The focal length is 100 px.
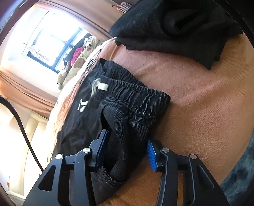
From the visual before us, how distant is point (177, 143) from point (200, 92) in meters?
0.079

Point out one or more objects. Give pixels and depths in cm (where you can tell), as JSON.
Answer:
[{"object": "gathered elastic waistband", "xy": [136, 96]}, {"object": "bedspread", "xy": [206, 111], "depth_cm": 10.0}, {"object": "white drawstring", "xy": [100, 86]}]

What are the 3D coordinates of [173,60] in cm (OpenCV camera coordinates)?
(9.7, -9.3, 17.4)

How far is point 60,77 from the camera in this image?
141.5 cm

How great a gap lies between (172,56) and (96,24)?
1.445m

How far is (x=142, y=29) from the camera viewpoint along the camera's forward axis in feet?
0.486

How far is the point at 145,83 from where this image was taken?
205 mm

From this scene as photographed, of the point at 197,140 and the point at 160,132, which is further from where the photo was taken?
the point at 160,132

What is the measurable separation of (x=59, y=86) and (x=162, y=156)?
181.3 cm

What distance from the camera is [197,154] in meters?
0.088

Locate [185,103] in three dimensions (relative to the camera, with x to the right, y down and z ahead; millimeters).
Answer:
(85, -4, 127)

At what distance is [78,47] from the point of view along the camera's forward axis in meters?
1.400

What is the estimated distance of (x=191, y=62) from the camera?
14.2cm

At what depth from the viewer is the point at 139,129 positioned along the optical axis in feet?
0.364

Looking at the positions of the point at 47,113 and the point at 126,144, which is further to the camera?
the point at 47,113

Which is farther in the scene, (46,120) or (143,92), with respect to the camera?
(46,120)

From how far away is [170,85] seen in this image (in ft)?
0.521

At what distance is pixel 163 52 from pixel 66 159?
0.253 metres
